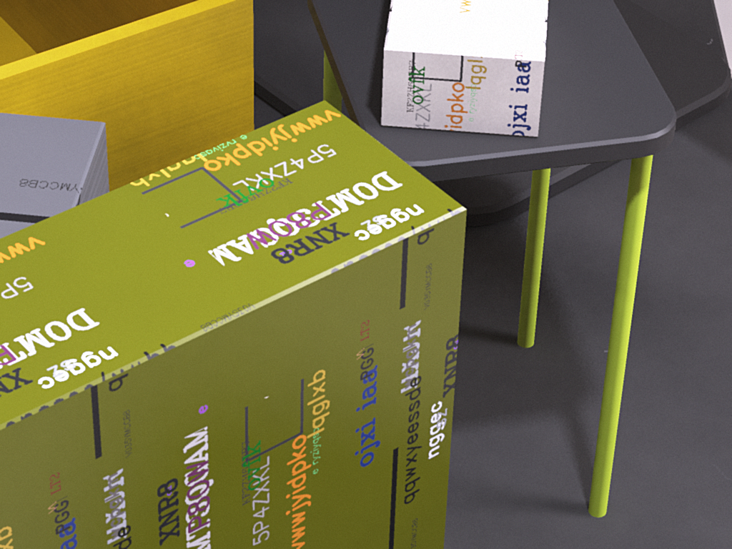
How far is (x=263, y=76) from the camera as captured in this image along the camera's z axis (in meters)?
0.968

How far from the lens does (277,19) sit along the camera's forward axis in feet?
3.288

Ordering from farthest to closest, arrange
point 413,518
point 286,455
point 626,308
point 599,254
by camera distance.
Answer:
point 599,254 > point 626,308 > point 413,518 > point 286,455

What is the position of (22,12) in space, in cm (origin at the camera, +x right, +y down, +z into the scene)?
(-14.8, -11.3, 98.7)

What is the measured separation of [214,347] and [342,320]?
4.1 cm

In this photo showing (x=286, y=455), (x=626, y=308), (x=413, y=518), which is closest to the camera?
(x=286, y=455)

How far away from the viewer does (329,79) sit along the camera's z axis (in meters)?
0.757

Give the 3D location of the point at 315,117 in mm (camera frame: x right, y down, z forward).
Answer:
(-13, -42, 613)

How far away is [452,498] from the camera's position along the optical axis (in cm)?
79.1

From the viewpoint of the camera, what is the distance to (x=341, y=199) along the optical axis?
586 millimetres

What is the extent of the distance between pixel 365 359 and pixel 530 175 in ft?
1.116

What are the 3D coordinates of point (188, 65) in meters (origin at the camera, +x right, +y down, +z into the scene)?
(-0.063, -0.074, 0.815)

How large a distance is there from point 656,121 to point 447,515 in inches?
6.90

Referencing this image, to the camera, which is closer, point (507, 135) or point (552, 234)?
point (507, 135)

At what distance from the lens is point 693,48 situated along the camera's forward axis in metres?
0.993

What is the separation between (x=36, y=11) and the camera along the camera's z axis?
3.192 ft

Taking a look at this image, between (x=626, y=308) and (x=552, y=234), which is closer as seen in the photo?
(x=626, y=308)

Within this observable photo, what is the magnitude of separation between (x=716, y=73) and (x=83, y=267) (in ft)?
1.570

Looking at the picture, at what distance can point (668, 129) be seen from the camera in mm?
678

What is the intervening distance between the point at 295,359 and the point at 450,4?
149 mm

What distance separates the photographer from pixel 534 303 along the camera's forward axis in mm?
840

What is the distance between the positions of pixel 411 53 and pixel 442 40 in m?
0.010
